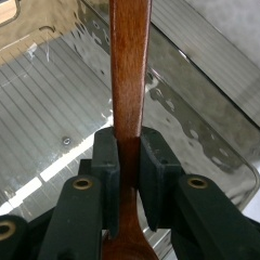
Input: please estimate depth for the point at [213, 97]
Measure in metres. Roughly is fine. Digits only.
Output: 0.21
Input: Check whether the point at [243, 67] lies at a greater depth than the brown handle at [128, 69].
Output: yes
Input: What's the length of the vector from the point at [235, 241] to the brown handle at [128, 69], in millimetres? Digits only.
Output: 58
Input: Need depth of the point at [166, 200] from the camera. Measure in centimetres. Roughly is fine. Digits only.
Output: 8
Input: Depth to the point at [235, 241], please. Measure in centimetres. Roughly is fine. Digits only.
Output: 5
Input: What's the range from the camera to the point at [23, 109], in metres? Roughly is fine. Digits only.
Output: 0.23
